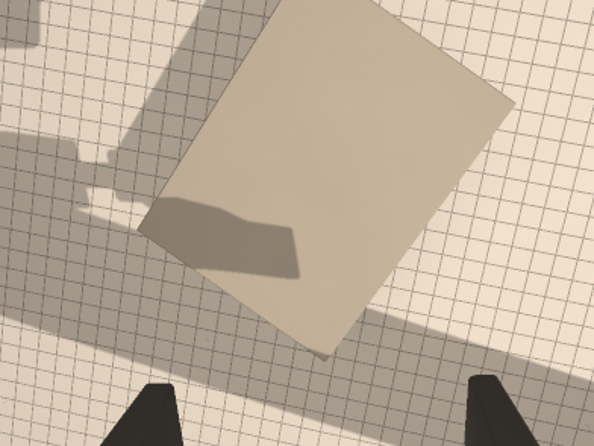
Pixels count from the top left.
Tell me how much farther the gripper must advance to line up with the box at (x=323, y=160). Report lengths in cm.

About 8.7 centimetres, forward only.

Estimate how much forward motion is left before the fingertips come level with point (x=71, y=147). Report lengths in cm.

It's 17.5 centimetres.

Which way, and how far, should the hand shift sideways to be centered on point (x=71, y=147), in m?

Maybe 0.149 metres to the left.

